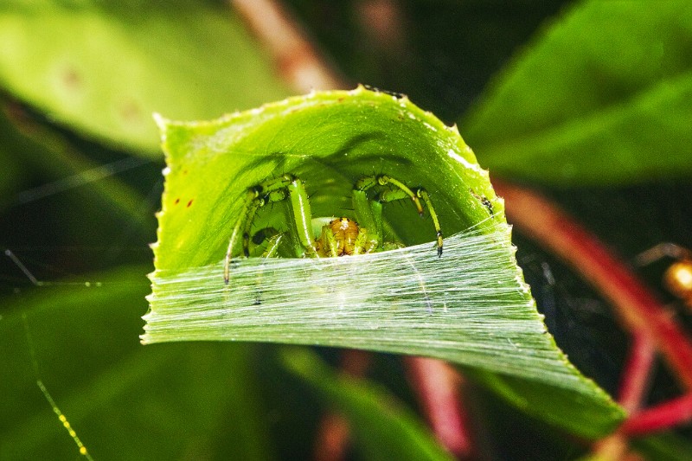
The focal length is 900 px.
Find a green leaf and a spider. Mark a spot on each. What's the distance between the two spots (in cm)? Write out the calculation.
Green leaf: at (367, 284), depth ≈ 7.5 cm
Spider: at (330, 228), depth ≈ 7.4 cm
Offset across the image ≈ 0.6 cm
Depth offset = 7.5 − 7.4 = 0.1 cm
Total distance = √(offset across the image² + depth offset²) = √(0.6² + 0.1²) = 0.6 cm
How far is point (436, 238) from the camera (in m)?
0.072
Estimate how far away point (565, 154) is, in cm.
11.2
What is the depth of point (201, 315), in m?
0.076
